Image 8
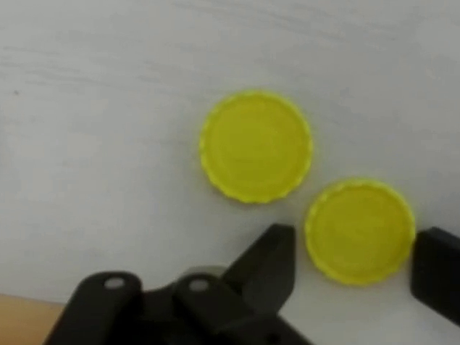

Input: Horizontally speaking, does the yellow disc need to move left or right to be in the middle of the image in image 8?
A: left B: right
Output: A
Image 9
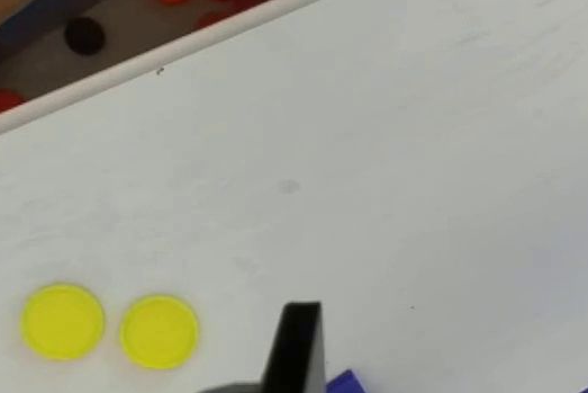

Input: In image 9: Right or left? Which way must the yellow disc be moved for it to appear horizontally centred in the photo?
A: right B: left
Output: A
